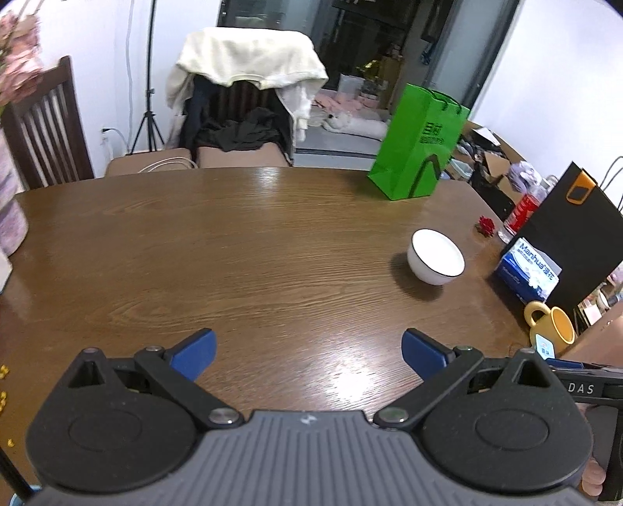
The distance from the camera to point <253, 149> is 117.3 centimetres.
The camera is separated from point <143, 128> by 134.7 centimetres.
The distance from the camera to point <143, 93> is 119.9 centimetres.
